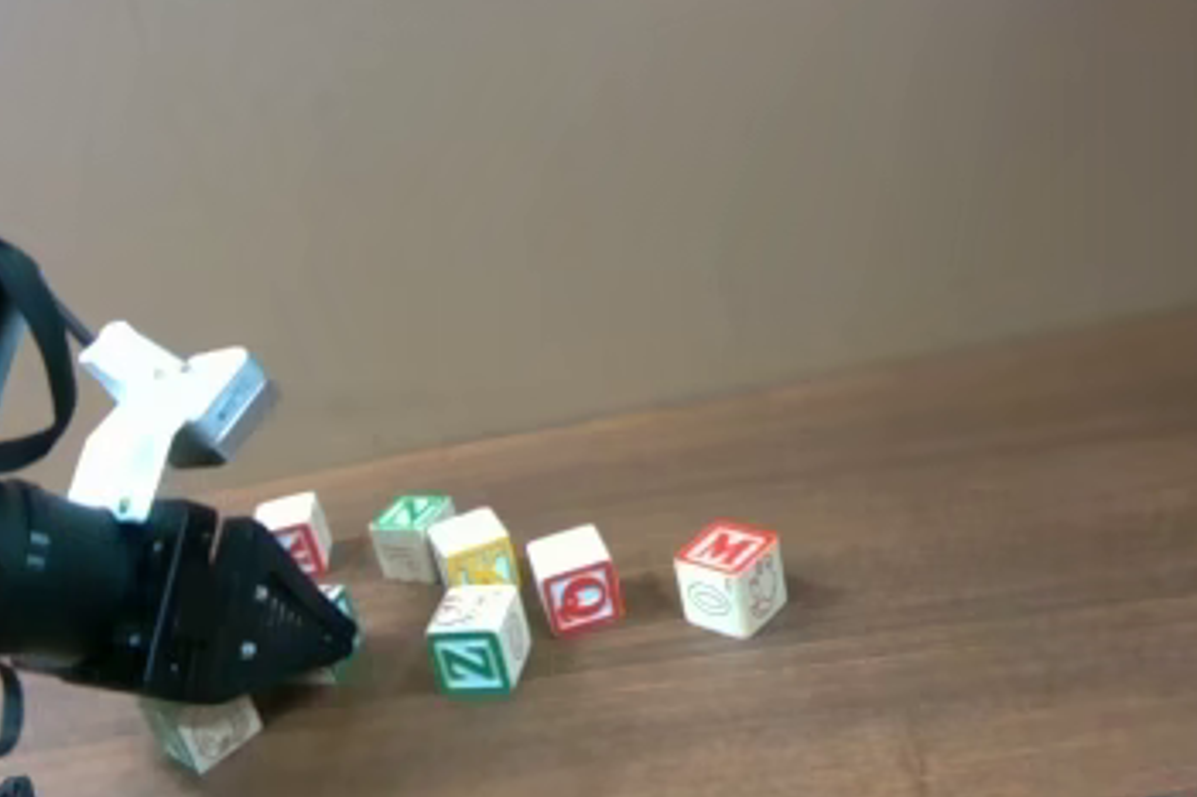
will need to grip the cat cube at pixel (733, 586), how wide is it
4.1 centimetres
